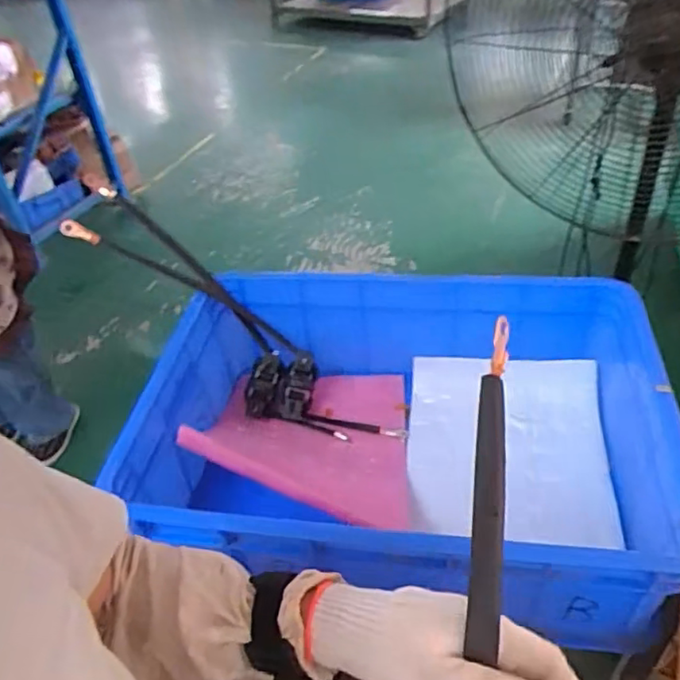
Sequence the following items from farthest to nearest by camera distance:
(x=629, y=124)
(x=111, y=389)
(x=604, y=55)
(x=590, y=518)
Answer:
(x=111, y=389) > (x=629, y=124) > (x=604, y=55) > (x=590, y=518)

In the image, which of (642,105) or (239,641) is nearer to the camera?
(239,641)

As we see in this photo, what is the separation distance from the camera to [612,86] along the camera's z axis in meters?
1.12

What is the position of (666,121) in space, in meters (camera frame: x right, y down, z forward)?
(0.627, -0.421, 1.164)

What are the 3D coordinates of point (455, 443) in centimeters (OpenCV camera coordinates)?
(16.9, 15.1, 88.3)

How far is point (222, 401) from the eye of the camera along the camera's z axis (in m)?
0.95

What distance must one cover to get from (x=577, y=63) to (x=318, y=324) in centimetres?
67.7

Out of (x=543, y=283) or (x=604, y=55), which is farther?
(x=604, y=55)

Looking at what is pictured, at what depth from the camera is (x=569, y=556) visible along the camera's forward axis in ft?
1.82

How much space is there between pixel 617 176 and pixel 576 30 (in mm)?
396

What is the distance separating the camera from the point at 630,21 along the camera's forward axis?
3.298 ft

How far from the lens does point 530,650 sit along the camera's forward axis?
0.33 metres

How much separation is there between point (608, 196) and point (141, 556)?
1350mm

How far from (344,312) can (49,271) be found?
1903 millimetres

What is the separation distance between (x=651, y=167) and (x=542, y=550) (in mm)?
1037

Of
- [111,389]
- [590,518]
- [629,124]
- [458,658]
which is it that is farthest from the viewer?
[111,389]

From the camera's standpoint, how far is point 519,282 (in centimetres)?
85.1

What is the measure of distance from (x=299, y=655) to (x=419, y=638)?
0.253ft

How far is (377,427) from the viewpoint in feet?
3.02

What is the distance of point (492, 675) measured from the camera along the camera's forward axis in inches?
12.55

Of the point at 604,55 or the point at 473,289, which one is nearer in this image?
the point at 473,289

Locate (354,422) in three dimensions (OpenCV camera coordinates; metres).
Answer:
(0.023, 0.129, 0.950)

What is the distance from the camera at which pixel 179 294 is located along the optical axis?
2.44 metres
